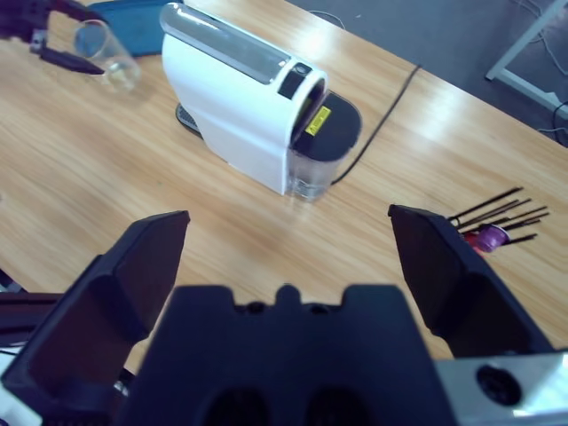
Q1. Next, the distance between the point at (x=513, y=69) and the point at (x=501, y=98). Answer in millimeters. Roughly is fine.
A1. Roughly 264 mm in a straight line.

Q2. Give me the depth of the point at (x=149, y=30). Answer in millimeters. Roughly is fine.
A2. 580 mm or so.

Q3. I'd like the distance from the camera to the point at (x=513, y=69). Answer in millimeters. Roughly is fine.
A3. It's about 1562 mm away.

Q4. So is the point at (x=137, y=127) further from the camera than 980 mm, would you say? Answer yes or no.
A4. No

Q5. distance from camera to the point at (x=324, y=294), in millimeters? Roughly is fine.
A5. It's about 453 mm away.

